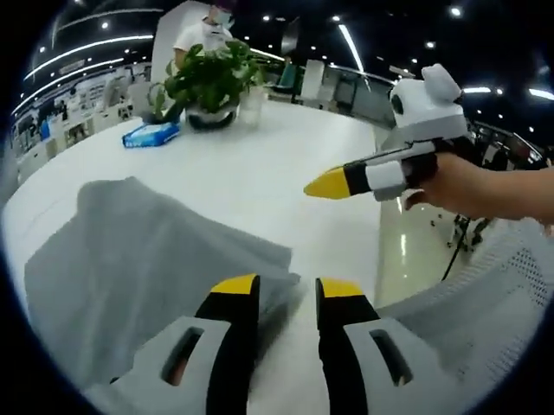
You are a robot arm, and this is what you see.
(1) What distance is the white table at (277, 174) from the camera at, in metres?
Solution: 0.330 m.
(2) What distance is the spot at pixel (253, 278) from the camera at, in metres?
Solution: 0.100 m.
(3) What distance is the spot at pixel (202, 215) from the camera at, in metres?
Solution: 0.216 m.
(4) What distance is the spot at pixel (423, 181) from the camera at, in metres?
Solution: 0.135 m.
